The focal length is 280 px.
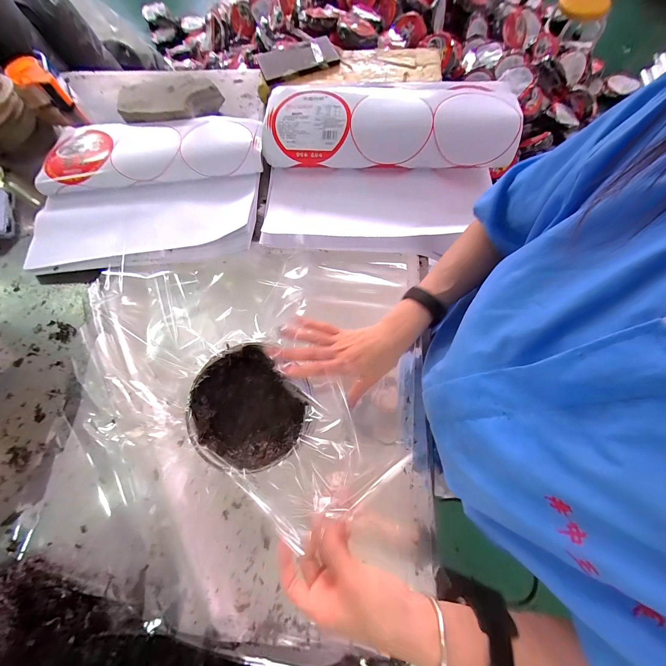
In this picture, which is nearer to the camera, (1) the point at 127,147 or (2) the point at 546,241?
(2) the point at 546,241

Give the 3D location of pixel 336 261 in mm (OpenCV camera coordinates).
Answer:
(7, -134, 538)

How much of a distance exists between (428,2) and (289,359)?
158.1 centimetres

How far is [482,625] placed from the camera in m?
0.27

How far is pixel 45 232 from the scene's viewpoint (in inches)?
22.09

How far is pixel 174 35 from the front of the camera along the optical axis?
174.0 centimetres

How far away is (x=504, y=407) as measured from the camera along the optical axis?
247 mm

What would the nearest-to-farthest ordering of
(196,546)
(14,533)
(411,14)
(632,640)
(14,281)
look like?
(632,640) < (196,546) < (14,533) < (14,281) < (411,14)

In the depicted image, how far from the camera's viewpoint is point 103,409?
0.46m

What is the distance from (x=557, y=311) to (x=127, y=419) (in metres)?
0.57

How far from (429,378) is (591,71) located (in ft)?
6.31

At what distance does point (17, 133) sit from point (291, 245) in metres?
0.76

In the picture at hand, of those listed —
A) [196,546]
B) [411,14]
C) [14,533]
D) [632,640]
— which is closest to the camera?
[632,640]

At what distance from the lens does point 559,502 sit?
207 millimetres

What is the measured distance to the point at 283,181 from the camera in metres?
0.61

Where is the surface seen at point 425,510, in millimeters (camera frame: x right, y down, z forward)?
(132, 254, 408)

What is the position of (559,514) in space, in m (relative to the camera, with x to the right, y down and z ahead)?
(0.165, 0.132, 0.207)

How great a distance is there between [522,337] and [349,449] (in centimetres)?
23.9

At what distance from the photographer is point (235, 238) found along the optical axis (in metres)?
0.51

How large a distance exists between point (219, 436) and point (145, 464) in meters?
0.11

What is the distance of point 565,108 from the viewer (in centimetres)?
116.7

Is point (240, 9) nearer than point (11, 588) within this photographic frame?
No

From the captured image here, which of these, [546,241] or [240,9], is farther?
[240,9]
